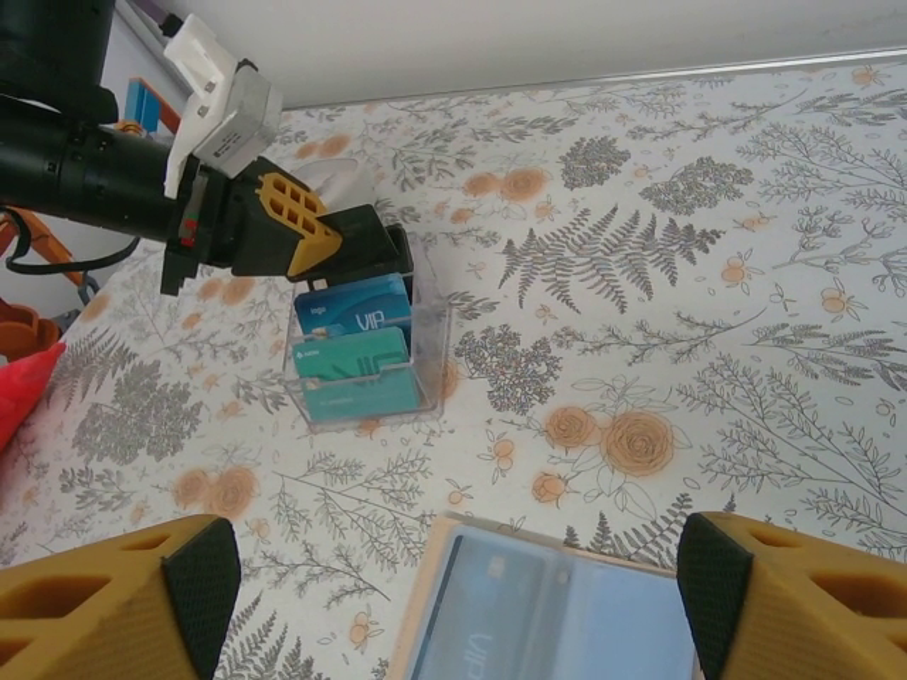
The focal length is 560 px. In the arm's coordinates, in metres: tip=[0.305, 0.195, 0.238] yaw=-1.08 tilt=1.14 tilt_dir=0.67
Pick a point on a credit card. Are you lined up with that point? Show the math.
Credit card: at (363, 305)
Where the gripper would land, going straight down: (637, 678)
Gap right in the image: about -0.136 m
Gap up in the image: about 0.227 m
Image right, in the arm's axes = (cos(yaw), sin(yaw)) = (cos(-1.08), sin(-1.08)) = (0.471, -0.882)
Image up, in the arm's axes = (-sin(yaw), cos(yaw)) = (0.882, 0.471)
Move = gap right * image right + gap up * image up = -0.136 * (0.471, -0.882) + 0.227 * (0.882, 0.471) = (0.136, 0.227) m
Target = tip + move = (0.305, 0.195) + (0.136, 0.227) = (0.441, 0.422) m
Length of the move = sqrt(0.136^2 + 0.227^2) = 0.265 m
Lined up (within 0.02 m)? 0.265 >= 0.02, so no
